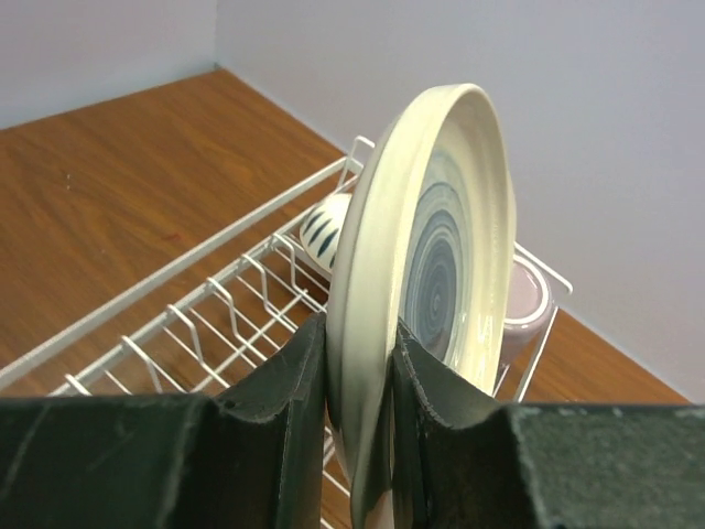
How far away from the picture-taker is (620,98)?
16.94 inches

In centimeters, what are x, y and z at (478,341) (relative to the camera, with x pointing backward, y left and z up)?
(-25.1, -6.8, -4.1)

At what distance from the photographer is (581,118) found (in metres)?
0.459

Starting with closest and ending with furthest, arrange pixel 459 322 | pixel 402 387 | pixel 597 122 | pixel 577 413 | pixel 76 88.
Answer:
pixel 577 413, pixel 402 387, pixel 459 322, pixel 597 122, pixel 76 88

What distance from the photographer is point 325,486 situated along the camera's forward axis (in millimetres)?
344

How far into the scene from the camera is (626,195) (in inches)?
18.61

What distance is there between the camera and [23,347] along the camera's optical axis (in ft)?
1.139

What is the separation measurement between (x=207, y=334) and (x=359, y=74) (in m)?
0.393

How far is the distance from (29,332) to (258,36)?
0.503 meters

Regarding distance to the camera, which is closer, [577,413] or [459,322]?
[577,413]

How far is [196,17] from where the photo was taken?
24.92 inches

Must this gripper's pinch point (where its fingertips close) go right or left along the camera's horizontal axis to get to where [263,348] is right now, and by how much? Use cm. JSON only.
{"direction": "left", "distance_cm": 9.0}

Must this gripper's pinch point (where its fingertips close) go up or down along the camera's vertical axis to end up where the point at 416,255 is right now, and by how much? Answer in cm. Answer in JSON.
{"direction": "up", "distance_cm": 2.5}

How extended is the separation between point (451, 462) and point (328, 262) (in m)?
0.347

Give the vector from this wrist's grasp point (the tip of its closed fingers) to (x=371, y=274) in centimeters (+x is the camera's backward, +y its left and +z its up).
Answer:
(3.7, -0.4, 1.7)

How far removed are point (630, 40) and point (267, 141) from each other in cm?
43.9

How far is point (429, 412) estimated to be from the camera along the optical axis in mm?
66

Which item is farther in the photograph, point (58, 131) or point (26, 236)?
point (58, 131)

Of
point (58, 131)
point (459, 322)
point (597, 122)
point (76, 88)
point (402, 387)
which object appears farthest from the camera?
point (76, 88)

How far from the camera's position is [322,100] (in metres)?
0.633

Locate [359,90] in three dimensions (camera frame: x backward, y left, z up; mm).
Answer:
(-591, 2, 246)

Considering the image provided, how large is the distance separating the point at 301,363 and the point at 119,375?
0.324 m

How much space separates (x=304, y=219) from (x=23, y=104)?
15.05 inches

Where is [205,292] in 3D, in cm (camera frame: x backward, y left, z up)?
(-37.0, 13.3, -1.8)

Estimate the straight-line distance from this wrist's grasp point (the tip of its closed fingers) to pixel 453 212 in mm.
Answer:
93

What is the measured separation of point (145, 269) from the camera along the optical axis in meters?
0.425

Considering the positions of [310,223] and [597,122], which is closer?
[310,223]
